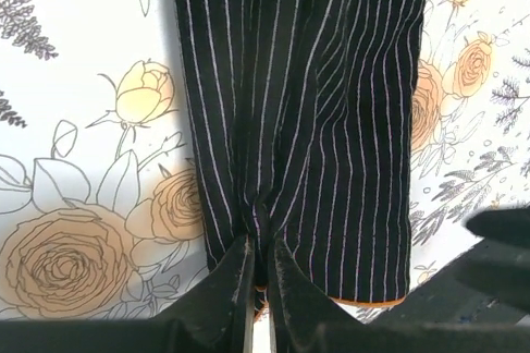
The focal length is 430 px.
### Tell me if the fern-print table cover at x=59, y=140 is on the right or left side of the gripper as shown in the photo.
left

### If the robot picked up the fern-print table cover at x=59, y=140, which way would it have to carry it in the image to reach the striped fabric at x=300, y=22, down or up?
up

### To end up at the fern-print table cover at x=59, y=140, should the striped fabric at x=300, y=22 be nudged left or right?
left

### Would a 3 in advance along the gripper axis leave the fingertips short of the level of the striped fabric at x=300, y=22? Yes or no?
No.

